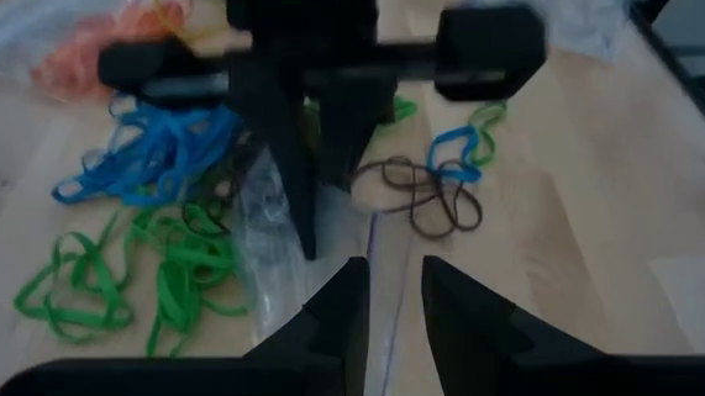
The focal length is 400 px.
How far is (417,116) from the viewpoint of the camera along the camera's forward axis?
0.33m

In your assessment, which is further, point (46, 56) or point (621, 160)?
point (46, 56)

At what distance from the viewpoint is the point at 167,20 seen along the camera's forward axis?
375mm

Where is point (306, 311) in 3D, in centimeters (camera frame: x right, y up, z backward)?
(-0.8, -2.1, -7.3)

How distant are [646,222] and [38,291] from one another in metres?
0.40

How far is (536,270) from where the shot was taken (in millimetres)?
254

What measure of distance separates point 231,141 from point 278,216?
70 mm

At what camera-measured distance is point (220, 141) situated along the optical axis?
28.9 centimetres

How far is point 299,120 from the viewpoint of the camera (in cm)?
17.7

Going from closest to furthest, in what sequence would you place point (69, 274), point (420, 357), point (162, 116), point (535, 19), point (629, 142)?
point (535, 19)
point (420, 357)
point (69, 274)
point (162, 116)
point (629, 142)

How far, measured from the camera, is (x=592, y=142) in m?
0.32

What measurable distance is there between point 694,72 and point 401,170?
324mm

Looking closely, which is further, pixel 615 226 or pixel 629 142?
pixel 629 142

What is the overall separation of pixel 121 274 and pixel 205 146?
9.9 cm

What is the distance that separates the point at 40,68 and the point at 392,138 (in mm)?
298

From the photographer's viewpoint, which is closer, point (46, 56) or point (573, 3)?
point (46, 56)

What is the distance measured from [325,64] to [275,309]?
0.14 m

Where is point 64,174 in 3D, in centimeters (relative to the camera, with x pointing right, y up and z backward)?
(-20.7, 1.7, -29.1)

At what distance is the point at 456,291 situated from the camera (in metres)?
0.08

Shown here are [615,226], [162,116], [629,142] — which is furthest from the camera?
[629,142]

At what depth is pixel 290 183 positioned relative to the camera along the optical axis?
6.95 inches

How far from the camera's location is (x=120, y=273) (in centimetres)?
24.7

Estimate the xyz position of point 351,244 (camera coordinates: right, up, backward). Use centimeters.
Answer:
(-0.1, -3.1, -26.2)
